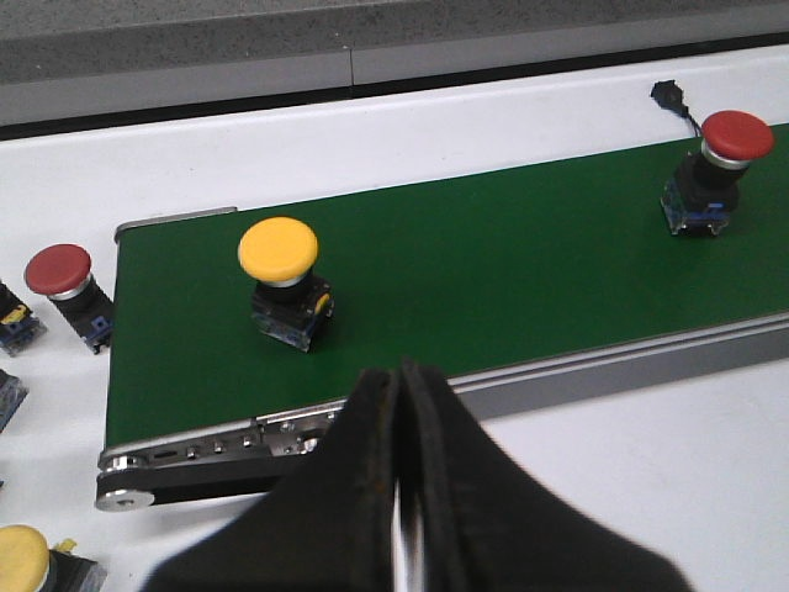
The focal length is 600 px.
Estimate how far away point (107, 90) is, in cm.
53.1
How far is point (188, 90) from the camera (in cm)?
54.6
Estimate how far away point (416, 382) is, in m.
0.109
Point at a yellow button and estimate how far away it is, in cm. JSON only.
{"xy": [277, 249], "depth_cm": 29.2}
